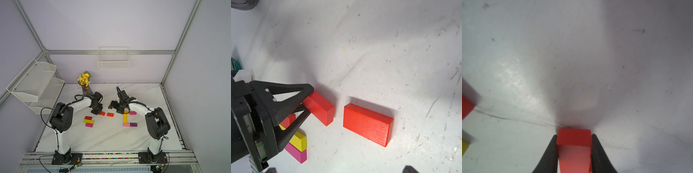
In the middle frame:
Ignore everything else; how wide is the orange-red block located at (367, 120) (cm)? 3.1
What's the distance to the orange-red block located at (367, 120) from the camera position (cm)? 16.0
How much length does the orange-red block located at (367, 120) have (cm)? 5.9
